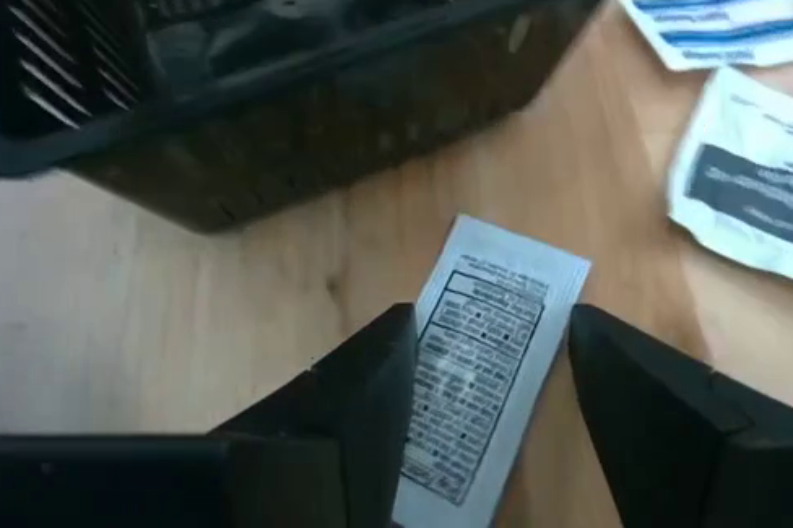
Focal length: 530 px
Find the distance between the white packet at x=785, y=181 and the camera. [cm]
~12.8 centimeters.
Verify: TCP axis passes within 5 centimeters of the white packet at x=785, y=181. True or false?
False.
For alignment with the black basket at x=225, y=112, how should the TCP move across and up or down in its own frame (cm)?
Left 4.0 centimeters, up 4.7 centimeters.
